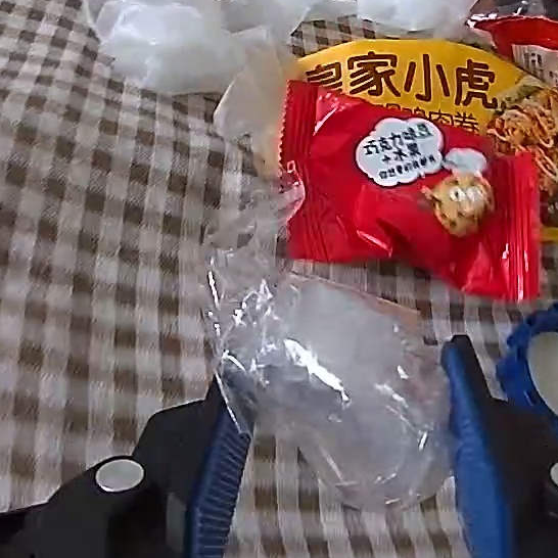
Based on the image, is the red snack wrapper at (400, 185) more than 2cm across? Return a boolean.
=> True
The camera is staying still. Which way should the red snack wrapper move so it's centred from side to side in the photo?
=> Left.
